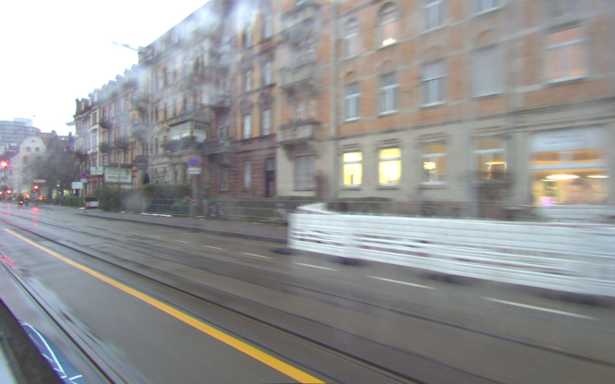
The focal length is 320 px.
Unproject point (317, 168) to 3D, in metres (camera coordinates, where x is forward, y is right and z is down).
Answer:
(20.95, 0.99, -1.42)

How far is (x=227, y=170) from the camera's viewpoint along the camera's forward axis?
1121 inches

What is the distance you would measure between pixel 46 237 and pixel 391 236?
1221cm

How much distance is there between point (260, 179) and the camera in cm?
2510

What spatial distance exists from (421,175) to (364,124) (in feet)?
15.0

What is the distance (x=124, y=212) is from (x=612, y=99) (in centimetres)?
3048

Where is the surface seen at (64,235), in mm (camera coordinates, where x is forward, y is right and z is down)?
(11950, -8900, 1622)

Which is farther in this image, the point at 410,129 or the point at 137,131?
the point at 137,131

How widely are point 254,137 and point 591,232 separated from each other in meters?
22.3

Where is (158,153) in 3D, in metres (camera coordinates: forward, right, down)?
(36.86, -16.65, -4.25)

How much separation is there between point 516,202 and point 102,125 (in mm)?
54250

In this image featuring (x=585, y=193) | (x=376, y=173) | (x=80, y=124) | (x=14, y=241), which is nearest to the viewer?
(x=585, y=193)

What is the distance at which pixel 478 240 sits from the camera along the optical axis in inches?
221

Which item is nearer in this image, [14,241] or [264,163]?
[14,241]

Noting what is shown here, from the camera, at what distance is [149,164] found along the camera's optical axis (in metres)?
38.3

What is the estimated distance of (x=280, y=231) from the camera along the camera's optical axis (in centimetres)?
1268

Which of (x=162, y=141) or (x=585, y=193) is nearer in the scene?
(x=585, y=193)

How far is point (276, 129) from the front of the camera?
78.7 ft

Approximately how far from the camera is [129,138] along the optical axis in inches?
1682

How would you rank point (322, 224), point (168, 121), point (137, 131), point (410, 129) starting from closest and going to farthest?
1. point (322, 224)
2. point (410, 129)
3. point (168, 121)
4. point (137, 131)

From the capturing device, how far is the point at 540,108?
1322cm

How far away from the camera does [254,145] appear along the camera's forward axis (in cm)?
2556

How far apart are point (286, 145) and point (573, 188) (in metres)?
17.8
